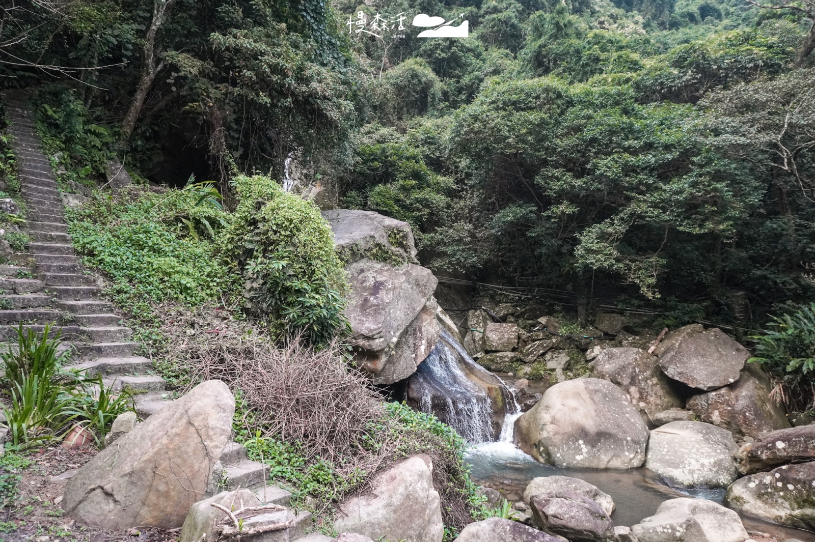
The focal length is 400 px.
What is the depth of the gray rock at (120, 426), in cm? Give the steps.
Opposite edges: (105, 437), (136, 417)
Real size ≈ 31.0 cm
Size in pixels = sqrt((136 - 105)^2 + (437 - 417)^2) = 37 px
Depth = focal length * real size / size in pixels = 400 * 31.0 / 37 = 335.1 cm
